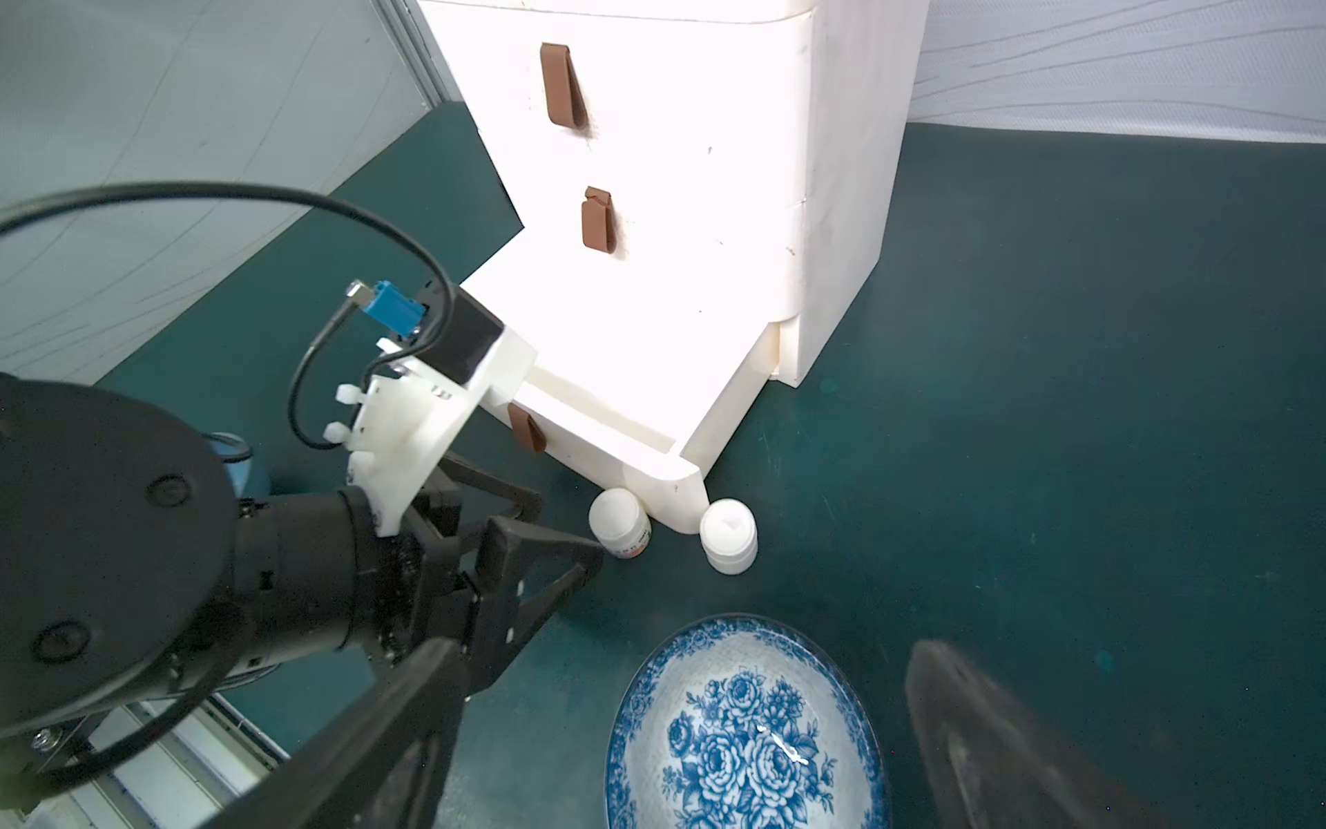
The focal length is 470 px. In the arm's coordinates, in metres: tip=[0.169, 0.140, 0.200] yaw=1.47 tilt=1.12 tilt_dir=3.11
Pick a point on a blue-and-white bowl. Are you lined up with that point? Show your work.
Blue-and-white bowl: at (743, 740)
Spot straight below the gripper: (722, 744)
Gap right in the image ≈ 0.011 m
Gap up in the image ≈ 0.001 m
Image right, in the arm's axes = (cos(yaw), sin(yaw)) = (cos(1.47), sin(1.47)) = (0.101, 0.995)
Image up, in the arm's axes = (-sin(yaw), cos(yaw)) = (-0.995, 0.101)
Move = gap right × image right + gap up × image up = 0.011 × (0.101, 0.995) + 0.001 × (-0.995, 0.101) = (0.000, 0.011) m
Target = tip + move = (0.169, 0.140) + (0.000, 0.011) = (0.169, 0.151) m
Length of the move = √(0.000² + 0.011²) = 0.011 m
Lined up (within 0.02 m)? 0.011 < 0.02, so yes
